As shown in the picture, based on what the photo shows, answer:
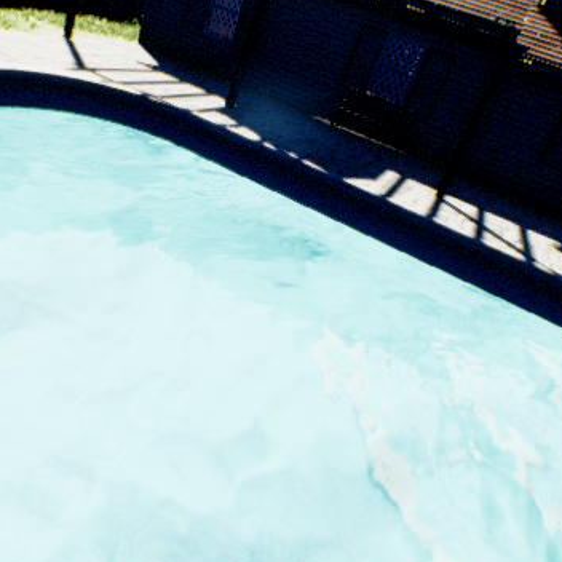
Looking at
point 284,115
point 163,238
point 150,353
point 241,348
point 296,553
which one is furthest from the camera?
point 284,115

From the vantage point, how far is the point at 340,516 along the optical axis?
248 inches

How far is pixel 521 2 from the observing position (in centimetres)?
1117

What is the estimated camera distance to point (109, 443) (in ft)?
19.5

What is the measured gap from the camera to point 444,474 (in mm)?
7077

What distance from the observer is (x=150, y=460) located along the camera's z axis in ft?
19.5

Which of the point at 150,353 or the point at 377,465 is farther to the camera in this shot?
the point at 150,353

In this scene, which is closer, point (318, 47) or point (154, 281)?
point (154, 281)

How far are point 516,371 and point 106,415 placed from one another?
576cm

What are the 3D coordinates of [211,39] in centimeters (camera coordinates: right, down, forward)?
(-197, -689, 1355)

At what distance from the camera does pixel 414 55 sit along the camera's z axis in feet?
39.9

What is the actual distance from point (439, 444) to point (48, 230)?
7.15m

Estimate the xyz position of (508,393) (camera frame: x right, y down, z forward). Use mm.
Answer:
(3232, 1529, 7854)

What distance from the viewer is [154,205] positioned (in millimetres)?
10175

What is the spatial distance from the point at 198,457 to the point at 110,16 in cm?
1581

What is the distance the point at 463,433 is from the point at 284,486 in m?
2.46

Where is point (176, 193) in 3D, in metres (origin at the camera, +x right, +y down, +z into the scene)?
(-2.08, -1.76, 9.90)

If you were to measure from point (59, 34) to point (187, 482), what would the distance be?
11.3 m

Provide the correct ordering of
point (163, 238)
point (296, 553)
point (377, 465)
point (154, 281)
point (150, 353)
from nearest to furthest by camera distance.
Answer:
point (296, 553) < point (377, 465) < point (150, 353) < point (154, 281) < point (163, 238)

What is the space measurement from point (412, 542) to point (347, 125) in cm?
983

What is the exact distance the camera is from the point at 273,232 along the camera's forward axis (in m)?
9.41

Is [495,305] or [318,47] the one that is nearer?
[495,305]

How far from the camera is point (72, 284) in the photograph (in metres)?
7.95
